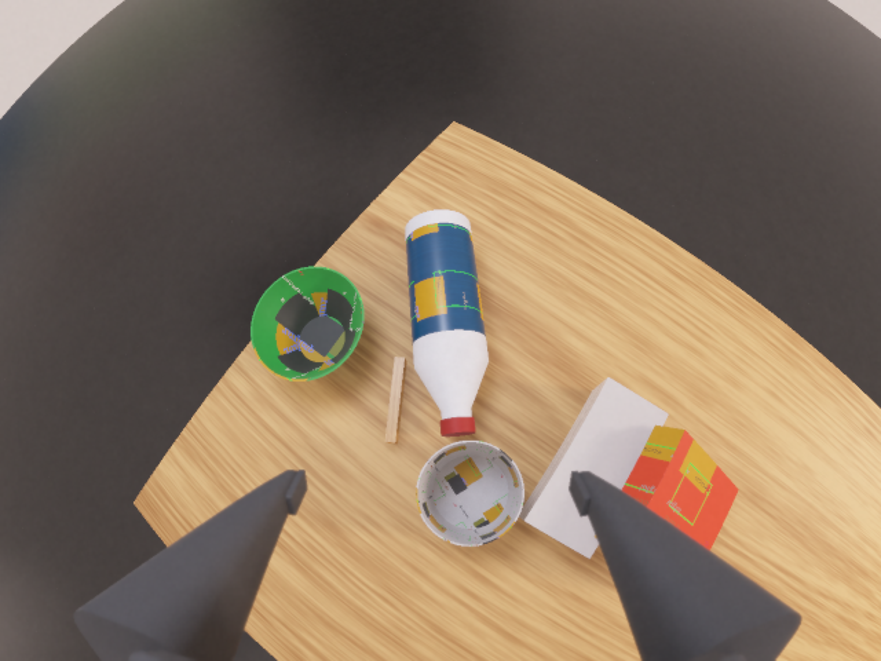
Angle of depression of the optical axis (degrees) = 70
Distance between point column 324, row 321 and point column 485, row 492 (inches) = 9
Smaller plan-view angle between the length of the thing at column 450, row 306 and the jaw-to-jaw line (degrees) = 85
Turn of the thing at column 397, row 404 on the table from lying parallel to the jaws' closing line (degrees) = 85
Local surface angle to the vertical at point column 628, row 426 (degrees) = 90
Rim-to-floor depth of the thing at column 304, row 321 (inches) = 2
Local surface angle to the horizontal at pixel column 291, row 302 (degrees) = 58
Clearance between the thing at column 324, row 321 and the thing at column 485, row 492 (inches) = 4
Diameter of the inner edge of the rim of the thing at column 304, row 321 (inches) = 4
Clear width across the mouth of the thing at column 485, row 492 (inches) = 3
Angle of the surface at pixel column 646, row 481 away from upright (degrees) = 30
